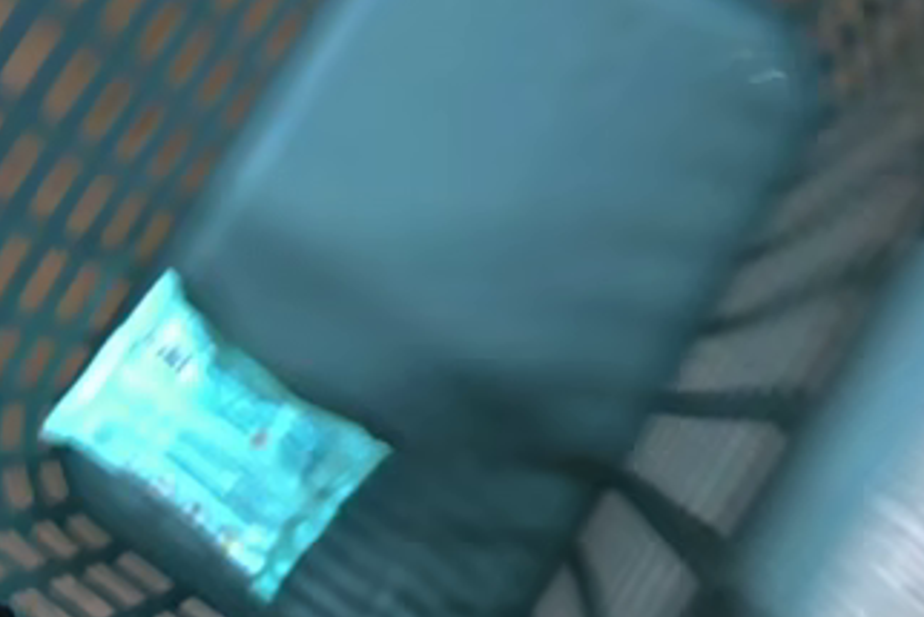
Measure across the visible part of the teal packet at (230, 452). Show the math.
Actual span: about 12.6 cm
Endpoints: (102, 350), (322, 526)
Apparent span = sqrt((322 - 102)^2 + (526 - 350)^2) = 282 px
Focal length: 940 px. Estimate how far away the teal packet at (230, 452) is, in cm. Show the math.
Distance from the camera = focal length * actual span / apparent span = 940 * 12.6 / 282 = 42.0 cm
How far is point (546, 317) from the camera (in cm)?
41.6
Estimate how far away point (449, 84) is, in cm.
43.4
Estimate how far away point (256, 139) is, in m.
0.439
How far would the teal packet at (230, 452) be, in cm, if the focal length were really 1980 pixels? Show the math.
Distance from the camera = focal length * actual span / apparent span = 1980 * 12.6 / 282 = 88.5 cm
